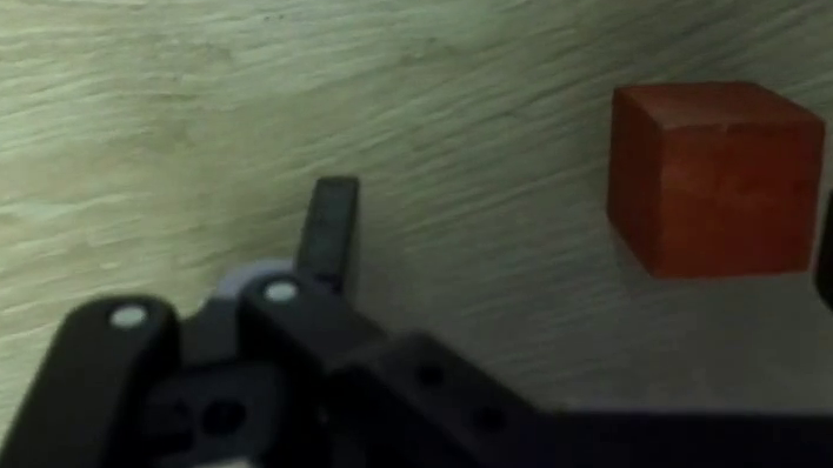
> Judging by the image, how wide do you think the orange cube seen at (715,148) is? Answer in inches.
I'd say 2.0 inches.
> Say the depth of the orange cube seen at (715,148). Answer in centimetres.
18.8 centimetres, roughly.
